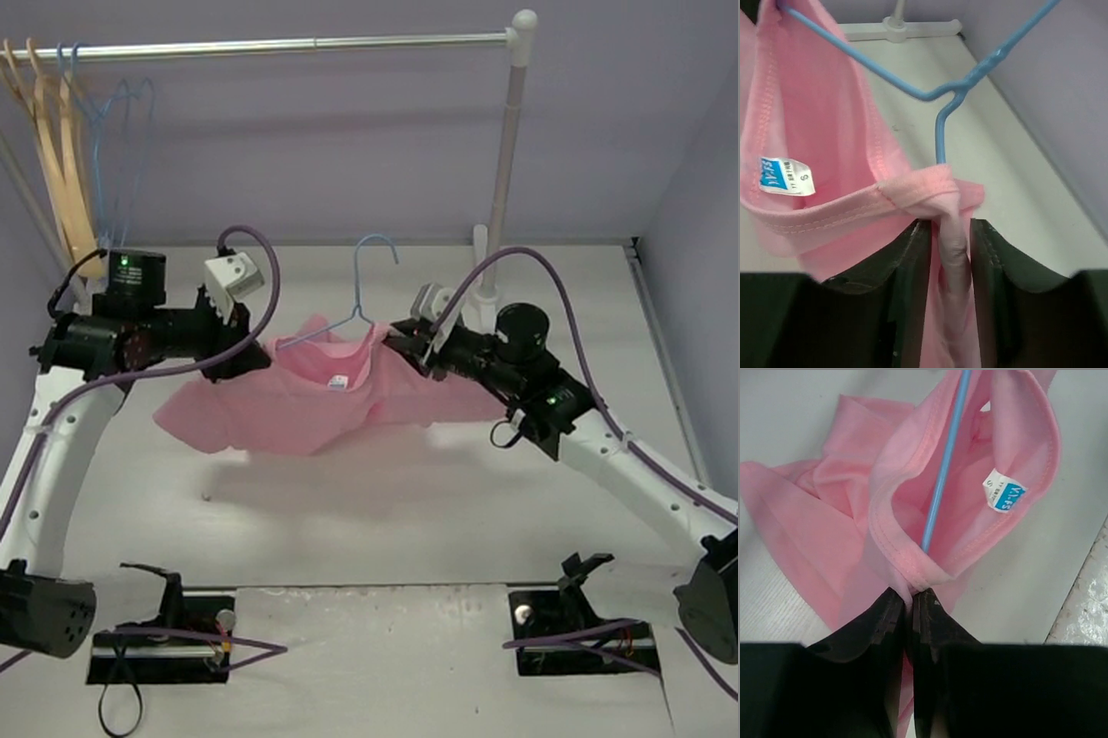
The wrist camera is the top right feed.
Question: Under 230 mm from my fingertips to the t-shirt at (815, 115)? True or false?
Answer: True

